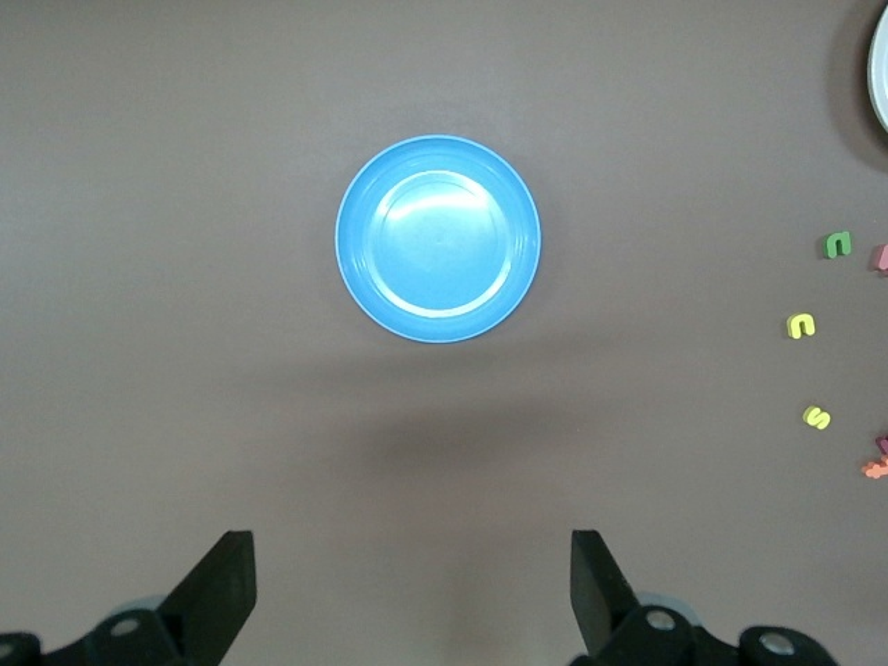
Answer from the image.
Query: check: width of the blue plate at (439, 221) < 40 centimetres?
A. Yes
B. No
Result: A. Yes
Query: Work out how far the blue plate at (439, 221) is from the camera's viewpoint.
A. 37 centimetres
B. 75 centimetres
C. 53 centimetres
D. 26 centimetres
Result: C. 53 centimetres
